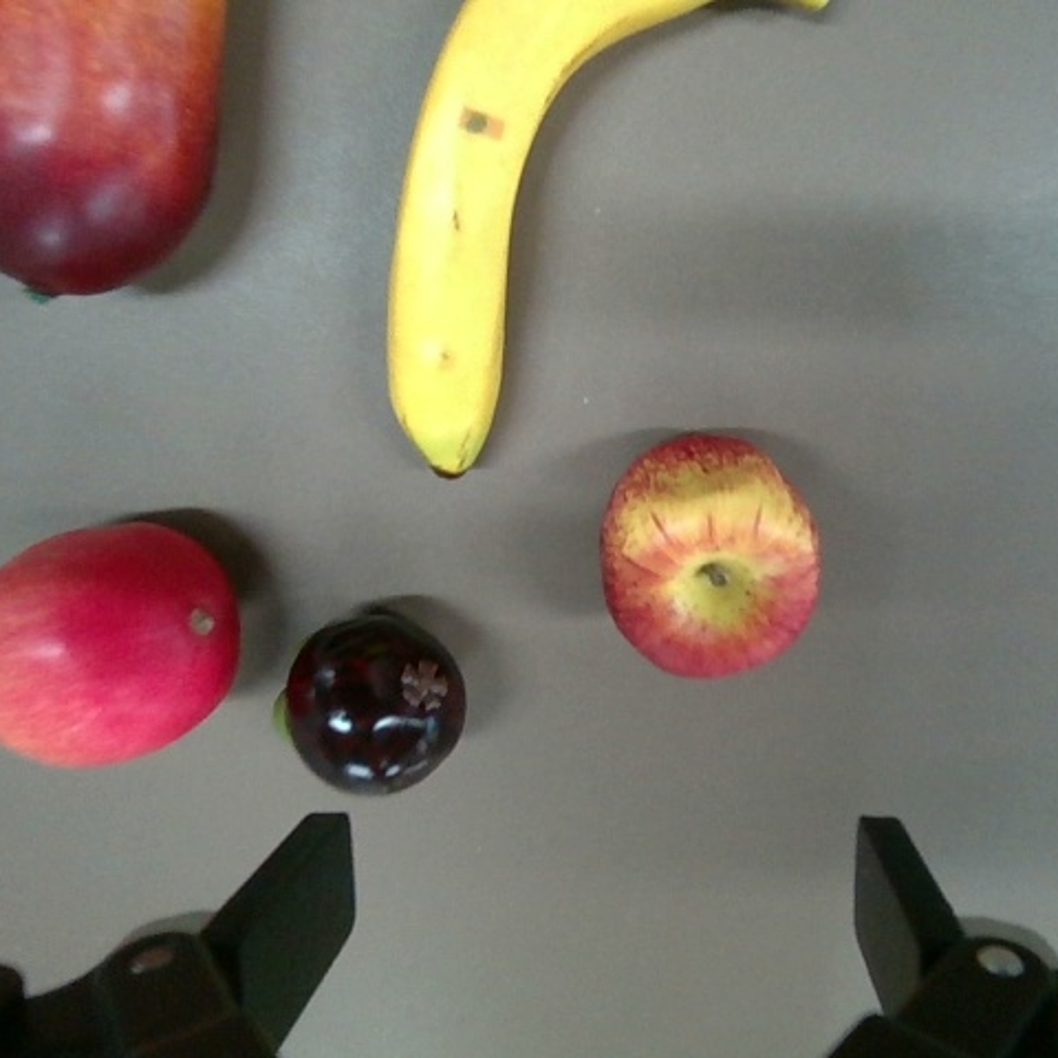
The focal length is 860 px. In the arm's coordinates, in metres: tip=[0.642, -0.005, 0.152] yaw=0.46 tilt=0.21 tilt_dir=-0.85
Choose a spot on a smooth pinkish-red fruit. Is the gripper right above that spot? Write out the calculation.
Smooth pinkish-red fruit: pixel (89, 640)
Where the gripper would land: (603, 582)
Gap right in the image ≈ -0.149 m
Gap up in the image ≈ 0.011 m (measured in the arm's xy plane; from this camera angle, the point appears below the landing spot)
Image right, in the arm's axes = (cos(yaw), sin(yaw)) = (cos(0.46), sin(0.46)) = (0.896, 0.444)
Image up, in the arm's axes = (-sin(yaw), cos(yaw)) = (-0.444, 0.896)
Move = gap right × image right + gap up × image up = -0.149 × (0.896, 0.444) + 0.011 × (-0.444, 0.896) = (-0.138, -0.056) m
Goal = tip + move = (0.642, -0.005) + (-0.138, -0.056) = (0.504, -0.061) m
Distance to move = √((-0.138)² + (-0.056)²) = 0.149 m
Lined up (within 0.02 m)? 0.149 ≥ 0.02, so no
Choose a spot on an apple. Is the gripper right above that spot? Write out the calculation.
Apple: pixel (710, 554)
Where the gripper would land: (603, 582)
Gap right in the image ≈ 0.032 m
Gap up in the image ≈ 0.031 m
Image right, in the arm's axes = (cos(yaw), sin(yaw)) = (cos(0.46), sin(0.46)) = (0.896, 0.444)
Image up, in the arm's axes = (-sin(yaw), cos(yaw)) = (-0.444, 0.896)
Move = gap right × image right + gap up × image up = 0.032 × (0.896, 0.444) + 0.031 × (-0.444, 0.896) = (0.015, 0.042) m
Goal = tip + move = (0.642, -0.005) + (0.015, 0.042) = (0.657, 0.037) m
Distance to move = √(0.015² + 0.042²) = 0.045 m
Lined up (within 0.02 m)? 0.045 ≥ 0.02, so no
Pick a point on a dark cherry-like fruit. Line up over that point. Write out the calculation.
Dark cherry-like fruit: pixel (375, 702)
Where the gripper would land: (603, 582)
Gap right in the image ≈ -0.074 m
Gap up in the image ≈ -0.020 m
Image right, in the arm's axes = (cos(yaw), sin(yaw)) = (cos(0.46), sin(0.46)) = (0.896, 0.444)
Image up, in the arm's axes = (-sin(yaw), cos(yaw)) = (-0.444, 0.896)
Move = gap right × image right + gap up × image up = -0.074 × (0.896, 0.444) + (-0.020) × (-0.444, 0.896) = (-0.057, -0.051) m
Goal = tip + move = (0.642, -0.005) + (-0.057, -0.051) = (0.585, -0.056) m
Distance to move = √((-0.057)² + (-0.051)²) = 0.076 m
Lined up before moving (within 0.02 m)? 0.076 ≥ 0.02, so no
